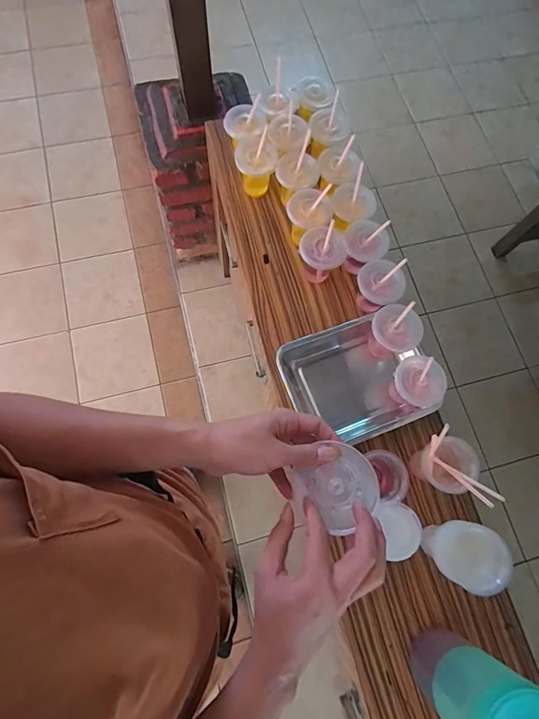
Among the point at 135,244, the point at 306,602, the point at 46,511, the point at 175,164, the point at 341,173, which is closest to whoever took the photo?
the point at 46,511

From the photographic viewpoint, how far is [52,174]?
64.63 inches

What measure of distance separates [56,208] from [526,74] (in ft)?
7.345

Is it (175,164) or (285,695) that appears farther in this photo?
(175,164)

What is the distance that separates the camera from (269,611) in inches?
13.95

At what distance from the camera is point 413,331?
2.311 ft

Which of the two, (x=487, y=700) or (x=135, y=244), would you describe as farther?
(x=135, y=244)

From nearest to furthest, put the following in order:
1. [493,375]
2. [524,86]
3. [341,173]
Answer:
1. [341,173]
2. [493,375]
3. [524,86]

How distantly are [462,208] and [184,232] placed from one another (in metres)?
1.145

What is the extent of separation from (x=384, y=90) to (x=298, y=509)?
80.43 inches

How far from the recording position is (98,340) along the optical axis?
4.871 feet

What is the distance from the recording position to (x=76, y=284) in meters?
1.545

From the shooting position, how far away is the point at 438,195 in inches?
63.76

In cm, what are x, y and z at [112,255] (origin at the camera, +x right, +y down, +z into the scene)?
(-64.2, -42.4, 157.9)

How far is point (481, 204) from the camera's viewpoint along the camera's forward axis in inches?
64.52

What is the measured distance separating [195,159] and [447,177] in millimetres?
1183

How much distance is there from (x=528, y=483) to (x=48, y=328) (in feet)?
5.982

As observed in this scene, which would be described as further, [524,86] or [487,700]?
[524,86]

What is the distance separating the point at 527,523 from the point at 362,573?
1.237m

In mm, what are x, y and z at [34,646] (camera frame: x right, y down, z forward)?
(-121, 148, 200)

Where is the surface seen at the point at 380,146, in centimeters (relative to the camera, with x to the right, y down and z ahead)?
(48.6, -93.1, 169.2)

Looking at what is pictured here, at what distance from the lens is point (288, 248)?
2.767 ft

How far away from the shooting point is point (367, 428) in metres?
0.735
